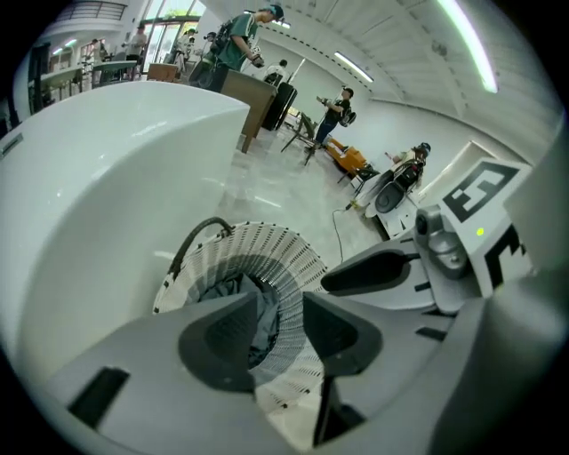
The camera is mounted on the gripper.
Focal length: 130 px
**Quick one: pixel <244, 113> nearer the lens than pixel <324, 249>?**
yes

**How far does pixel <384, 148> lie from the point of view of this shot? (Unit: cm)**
It's about 252.4 centimeters away.

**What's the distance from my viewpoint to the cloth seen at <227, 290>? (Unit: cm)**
40.2 centimeters.

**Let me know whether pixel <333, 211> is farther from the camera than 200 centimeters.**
no

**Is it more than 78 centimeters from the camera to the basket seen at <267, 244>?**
no

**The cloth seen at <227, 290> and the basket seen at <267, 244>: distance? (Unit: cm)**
It comes to 20.6 centimeters.

